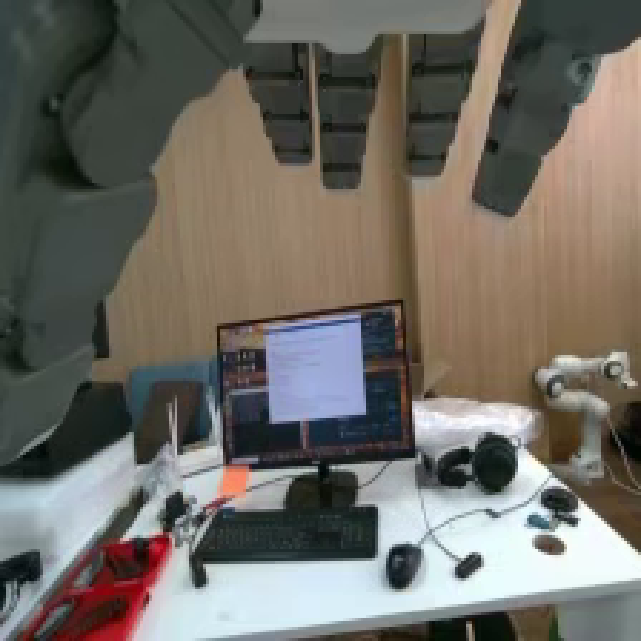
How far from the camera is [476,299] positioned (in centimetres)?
246.1

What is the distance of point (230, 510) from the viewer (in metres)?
1.064

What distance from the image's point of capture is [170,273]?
269.1 centimetres

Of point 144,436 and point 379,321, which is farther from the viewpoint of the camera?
point 144,436

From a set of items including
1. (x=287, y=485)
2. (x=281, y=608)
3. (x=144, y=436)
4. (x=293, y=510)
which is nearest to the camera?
(x=281, y=608)

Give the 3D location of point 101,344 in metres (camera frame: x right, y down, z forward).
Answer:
(-0.637, 0.055, 1.113)

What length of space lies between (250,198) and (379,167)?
34.88 inches

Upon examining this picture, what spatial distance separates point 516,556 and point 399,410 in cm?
36.3

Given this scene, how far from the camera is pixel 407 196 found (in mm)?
2598

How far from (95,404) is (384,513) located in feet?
2.894

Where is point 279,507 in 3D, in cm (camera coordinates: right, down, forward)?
(-12.4, 38.8, 106.6)

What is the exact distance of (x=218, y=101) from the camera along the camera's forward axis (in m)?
2.643

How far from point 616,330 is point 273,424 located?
99.93 inches

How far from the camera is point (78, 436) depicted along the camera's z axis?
110.9cm

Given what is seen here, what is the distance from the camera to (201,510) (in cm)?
109.5

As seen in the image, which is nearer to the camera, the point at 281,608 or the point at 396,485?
the point at 281,608

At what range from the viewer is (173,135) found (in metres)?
2.660

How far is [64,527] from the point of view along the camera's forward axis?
3.314 ft

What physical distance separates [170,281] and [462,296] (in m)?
1.940

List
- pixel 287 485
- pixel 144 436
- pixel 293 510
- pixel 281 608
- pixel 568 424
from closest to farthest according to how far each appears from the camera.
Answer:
1. pixel 281 608
2. pixel 293 510
3. pixel 287 485
4. pixel 144 436
5. pixel 568 424

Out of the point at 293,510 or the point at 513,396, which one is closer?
the point at 293,510

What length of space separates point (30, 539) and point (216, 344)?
1.764 meters

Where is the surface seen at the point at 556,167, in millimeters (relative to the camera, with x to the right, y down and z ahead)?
(1484, -733, 2490)
